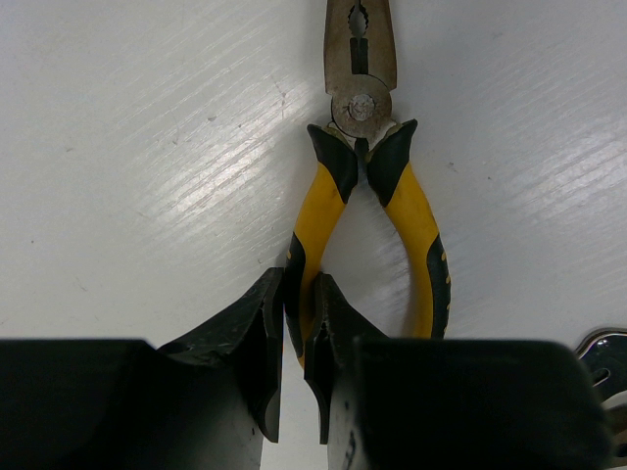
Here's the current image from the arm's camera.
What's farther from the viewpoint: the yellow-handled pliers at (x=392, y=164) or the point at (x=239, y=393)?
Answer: Farther: the yellow-handled pliers at (x=392, y=164)
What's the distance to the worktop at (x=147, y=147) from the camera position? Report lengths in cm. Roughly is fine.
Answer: I'd say 14 centimeters.
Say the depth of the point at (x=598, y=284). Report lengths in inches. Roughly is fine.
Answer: Roughly 6 inches.
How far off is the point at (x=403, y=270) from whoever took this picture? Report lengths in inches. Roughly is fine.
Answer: Depth: 6 inches.
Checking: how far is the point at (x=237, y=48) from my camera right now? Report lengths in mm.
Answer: It's 124 millimeters away.
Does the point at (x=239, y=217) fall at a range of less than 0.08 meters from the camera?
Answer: no
